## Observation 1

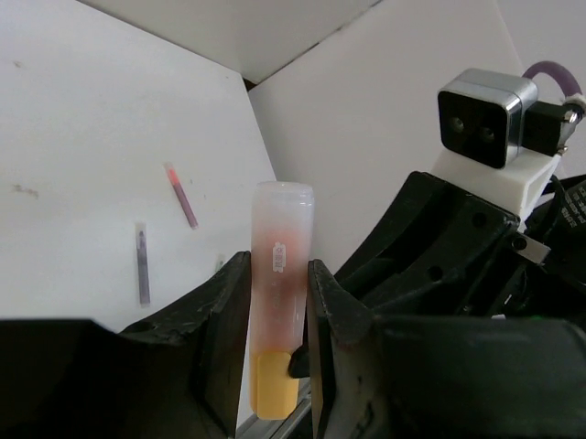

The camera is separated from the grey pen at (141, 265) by 0.487 metres.
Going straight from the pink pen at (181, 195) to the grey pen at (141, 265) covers 0.150 metres.
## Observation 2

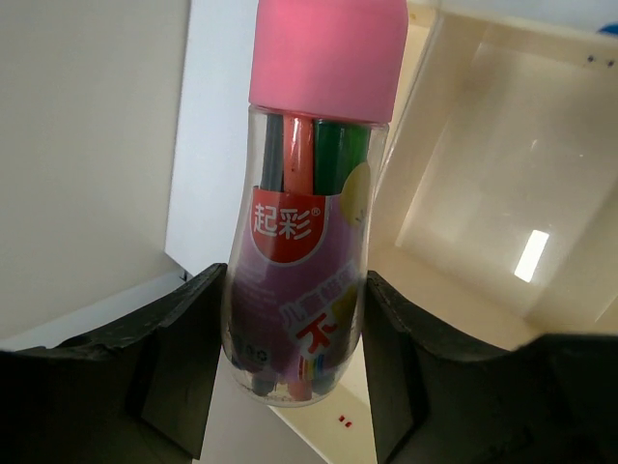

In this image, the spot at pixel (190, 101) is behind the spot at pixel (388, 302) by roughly 0.330 metres.
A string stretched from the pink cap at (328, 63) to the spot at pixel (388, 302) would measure 0.065 metres.
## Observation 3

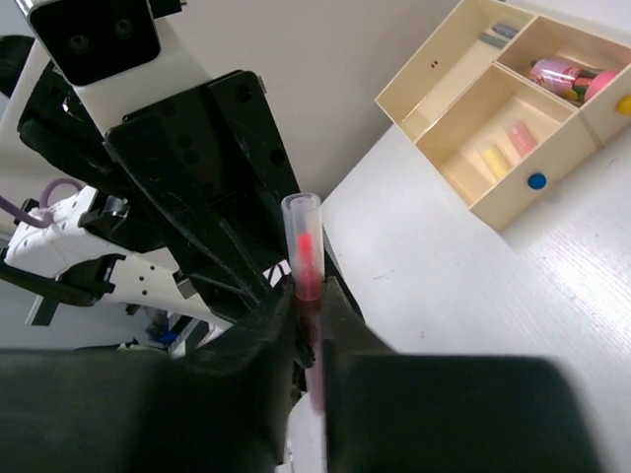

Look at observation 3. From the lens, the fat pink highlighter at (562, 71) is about 0.461 metres away.
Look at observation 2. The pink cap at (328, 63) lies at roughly 0.090 metres from the camera.
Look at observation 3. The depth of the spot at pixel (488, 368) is 0.033 metres.
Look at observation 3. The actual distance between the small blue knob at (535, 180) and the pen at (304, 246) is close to 0.405 metres.
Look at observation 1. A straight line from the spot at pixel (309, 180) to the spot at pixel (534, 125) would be 0.734 metres long.
